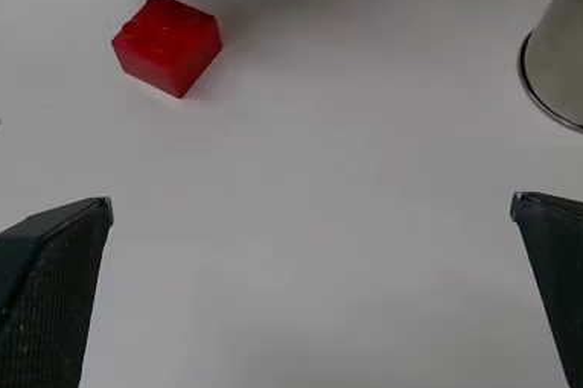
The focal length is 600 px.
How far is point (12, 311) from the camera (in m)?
0.065
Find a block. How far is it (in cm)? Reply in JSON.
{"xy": [171, 40], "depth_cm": 24.0}
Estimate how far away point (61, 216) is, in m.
0.088
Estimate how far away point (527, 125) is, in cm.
23.3
